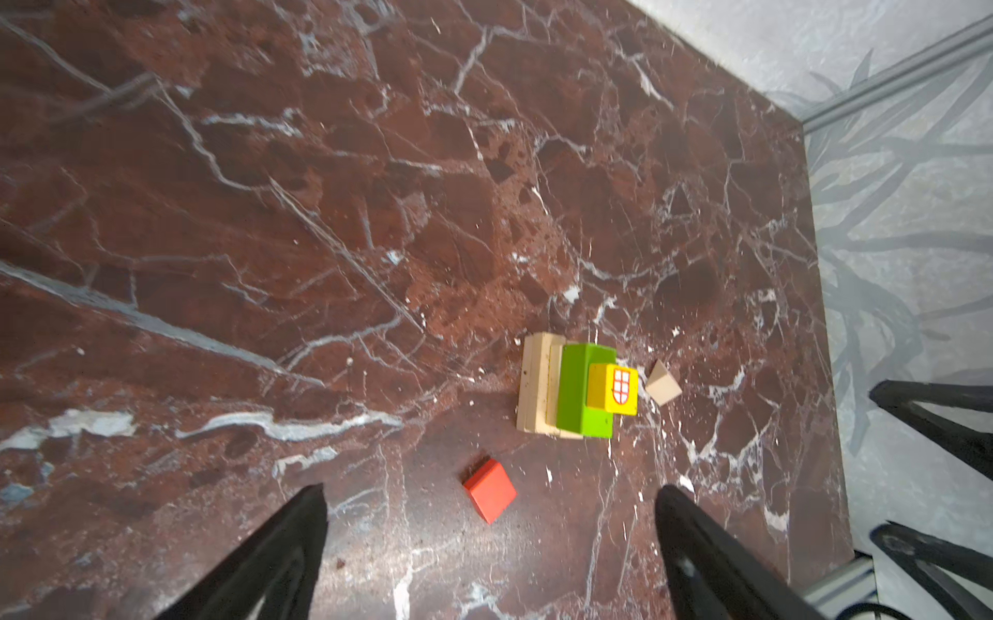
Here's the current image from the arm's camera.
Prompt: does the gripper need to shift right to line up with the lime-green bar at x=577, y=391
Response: Yes

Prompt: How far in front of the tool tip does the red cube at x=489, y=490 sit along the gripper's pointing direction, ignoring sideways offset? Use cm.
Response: 11.8 cm

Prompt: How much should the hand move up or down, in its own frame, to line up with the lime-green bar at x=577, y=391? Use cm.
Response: Down by 7.6 cm

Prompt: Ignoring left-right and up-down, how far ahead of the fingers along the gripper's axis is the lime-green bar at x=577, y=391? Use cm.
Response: 13.8 cm

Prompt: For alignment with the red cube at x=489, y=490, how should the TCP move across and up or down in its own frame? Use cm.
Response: Left by 0.1 cm, down by 14.6 cm

